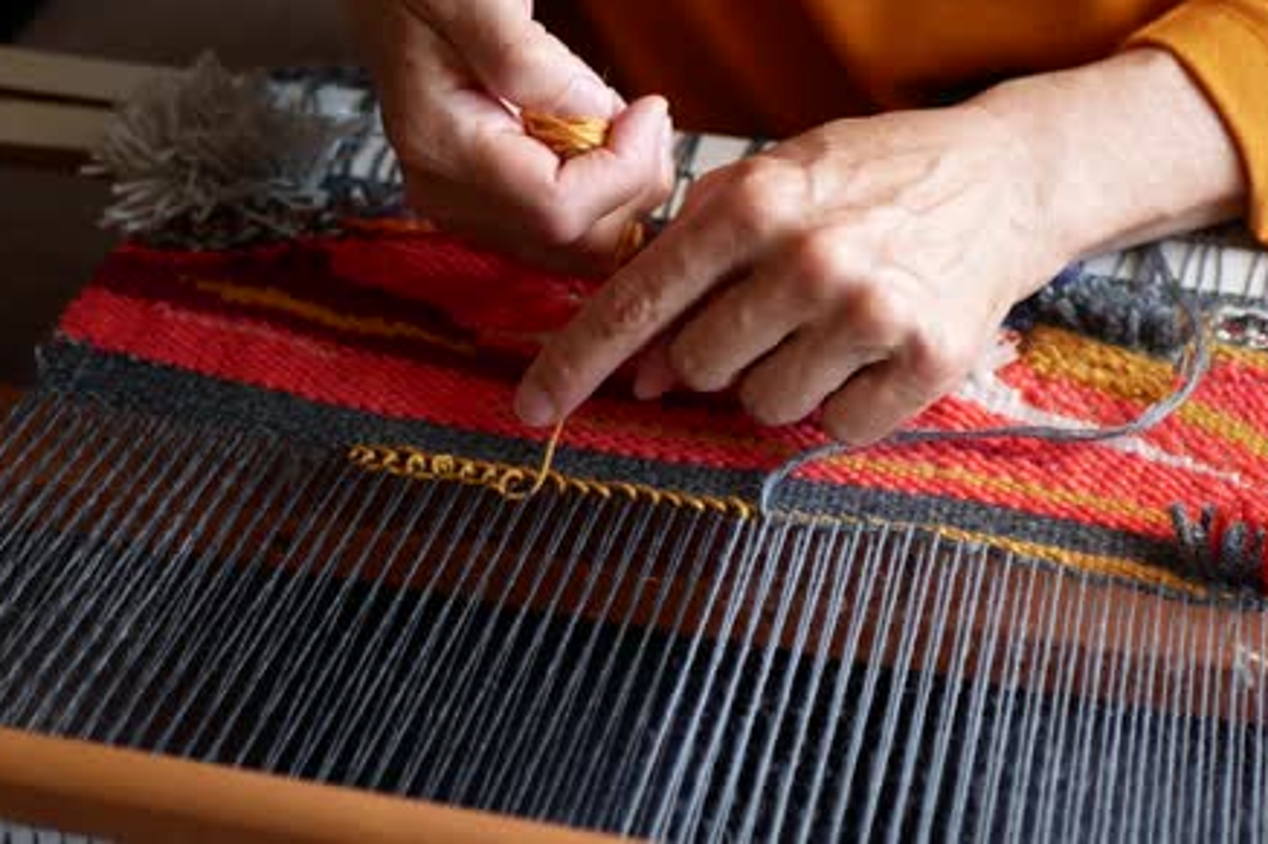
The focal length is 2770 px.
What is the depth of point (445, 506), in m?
0.694
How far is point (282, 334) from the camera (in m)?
0.731
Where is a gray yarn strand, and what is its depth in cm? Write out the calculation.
Location: (1054, 436)
Edge pixels: (758, 500), (1205, 343)
Span in the image = sqrt((1205 - 758)**2 + (500 - 343)**2) = 474 px
Actual span ~ 12.0 cm
Distance = focal length * actual span / span in the image = 2770 * 12.0 / 474 = 70.1 cm
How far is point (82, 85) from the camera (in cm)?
80.9
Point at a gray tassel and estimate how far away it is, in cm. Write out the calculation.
Location: (221, 160)
Edge pixels: (85, 169), (364, 134)
Span in the image = sqrt((364 - 85)**2 + (169 - 134)**2) = 281 px
Actual span ~ 7.8 cm
Distance = focal length * actual span / span in the image = 2770 * 7.8 / 281 = 76.9 cm
